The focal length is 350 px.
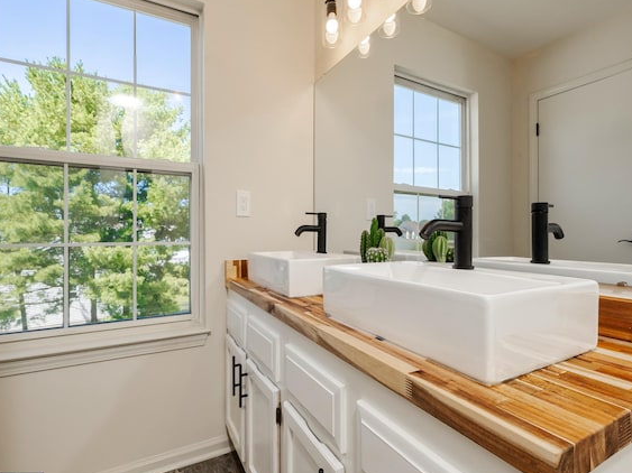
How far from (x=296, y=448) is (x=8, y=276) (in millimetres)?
1304

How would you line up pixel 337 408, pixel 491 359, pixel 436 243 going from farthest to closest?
pixel 436 243
pixel 337 408
pixel 491 359

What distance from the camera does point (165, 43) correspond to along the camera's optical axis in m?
1.67

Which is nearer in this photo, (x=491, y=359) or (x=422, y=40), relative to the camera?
(x=491, y=359)

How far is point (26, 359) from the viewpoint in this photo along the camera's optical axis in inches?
52.3

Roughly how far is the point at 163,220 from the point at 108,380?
726 mm

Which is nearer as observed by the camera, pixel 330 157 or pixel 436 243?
pixel 436 243

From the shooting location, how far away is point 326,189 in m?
1.81

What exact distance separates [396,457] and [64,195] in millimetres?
1561

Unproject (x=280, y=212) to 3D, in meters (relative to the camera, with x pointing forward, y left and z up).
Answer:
(1.83, 0.19, 0.13)

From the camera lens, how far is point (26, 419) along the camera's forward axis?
1349mm

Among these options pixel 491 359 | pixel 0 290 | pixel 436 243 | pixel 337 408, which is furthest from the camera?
pixel 0 290

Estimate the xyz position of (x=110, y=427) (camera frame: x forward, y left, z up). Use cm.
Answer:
(149, 88, -82)

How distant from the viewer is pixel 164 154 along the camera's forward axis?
5.38 ft

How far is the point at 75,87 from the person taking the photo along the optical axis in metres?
1.48

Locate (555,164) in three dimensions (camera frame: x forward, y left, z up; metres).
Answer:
(0.89, -0.61, 0.19)

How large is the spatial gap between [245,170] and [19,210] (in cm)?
92

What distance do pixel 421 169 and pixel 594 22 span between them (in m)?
0.60

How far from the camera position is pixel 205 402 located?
1.67 m

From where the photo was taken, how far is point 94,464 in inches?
57.5

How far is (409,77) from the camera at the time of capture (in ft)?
4.28

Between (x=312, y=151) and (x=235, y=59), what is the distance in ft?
1.95

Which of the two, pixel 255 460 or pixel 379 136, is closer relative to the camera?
pixel 255 460
